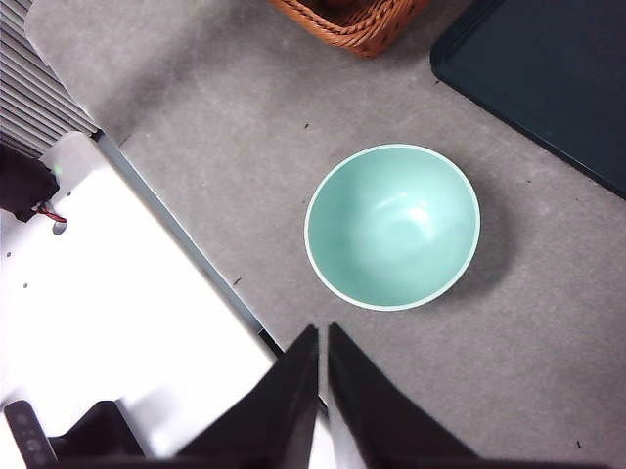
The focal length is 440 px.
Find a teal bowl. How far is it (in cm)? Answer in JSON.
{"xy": [392, 224], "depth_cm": 35.7}
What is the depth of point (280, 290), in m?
0.371
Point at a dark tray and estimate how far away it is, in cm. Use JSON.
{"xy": [542, 63], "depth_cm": 35.6}
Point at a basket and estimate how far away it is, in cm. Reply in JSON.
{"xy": [364, 26], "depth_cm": 35.0}
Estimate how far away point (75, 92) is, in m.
0.533
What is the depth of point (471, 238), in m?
0.305
